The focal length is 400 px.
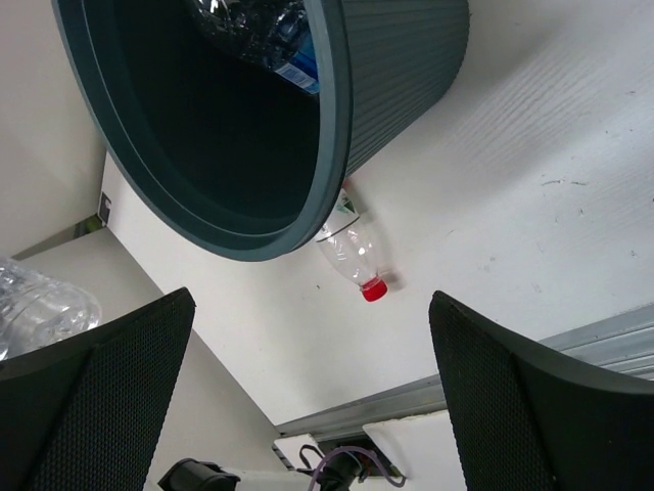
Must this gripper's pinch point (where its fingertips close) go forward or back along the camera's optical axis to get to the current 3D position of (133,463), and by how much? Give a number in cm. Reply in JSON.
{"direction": "back", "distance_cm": 4.3}

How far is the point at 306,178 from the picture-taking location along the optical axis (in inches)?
12.63

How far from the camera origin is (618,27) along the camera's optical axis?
11.22 inches

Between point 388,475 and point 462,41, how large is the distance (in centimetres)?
74.5

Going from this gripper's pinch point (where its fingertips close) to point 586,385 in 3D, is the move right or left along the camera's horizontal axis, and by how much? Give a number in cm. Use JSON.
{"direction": "right", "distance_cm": 4.9}

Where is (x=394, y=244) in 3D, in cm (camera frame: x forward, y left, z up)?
(50.1, -8.5, 0.8)

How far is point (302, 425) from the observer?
91.2 centimetres

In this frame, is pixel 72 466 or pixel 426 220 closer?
pixel 72 466

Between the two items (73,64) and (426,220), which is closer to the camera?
(73,64)

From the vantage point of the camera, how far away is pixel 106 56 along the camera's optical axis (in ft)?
0.923

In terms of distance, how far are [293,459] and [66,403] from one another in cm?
106.1

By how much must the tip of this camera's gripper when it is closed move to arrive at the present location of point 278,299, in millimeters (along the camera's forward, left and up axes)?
(568, 81, -68)

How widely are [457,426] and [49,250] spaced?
1.118 metres

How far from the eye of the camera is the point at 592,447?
0.194 feet

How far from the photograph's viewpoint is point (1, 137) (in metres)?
0.626

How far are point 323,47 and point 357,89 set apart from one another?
1.42 inches

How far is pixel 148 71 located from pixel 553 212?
36.9 centimetres

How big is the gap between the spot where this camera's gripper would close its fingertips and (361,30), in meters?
0.124

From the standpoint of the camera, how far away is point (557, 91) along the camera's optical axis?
32.5 centimetres

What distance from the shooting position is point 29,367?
0.078 meters

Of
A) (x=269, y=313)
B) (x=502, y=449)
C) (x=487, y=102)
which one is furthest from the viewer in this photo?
(x=269, y=313)

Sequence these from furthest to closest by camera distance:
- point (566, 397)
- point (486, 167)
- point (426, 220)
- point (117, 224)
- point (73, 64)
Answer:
point (117, 224) > point (426, 220) > point (486, 167) > point (73, 64) > point (566, 397)

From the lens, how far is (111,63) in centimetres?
28.5

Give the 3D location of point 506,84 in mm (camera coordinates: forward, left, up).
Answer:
(344, -155, 145)

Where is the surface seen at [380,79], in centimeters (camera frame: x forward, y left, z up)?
(21.6, -2.9, 9.3)

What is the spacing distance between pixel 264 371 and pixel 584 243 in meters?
0.703

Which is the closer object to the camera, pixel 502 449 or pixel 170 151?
pixel 502 449
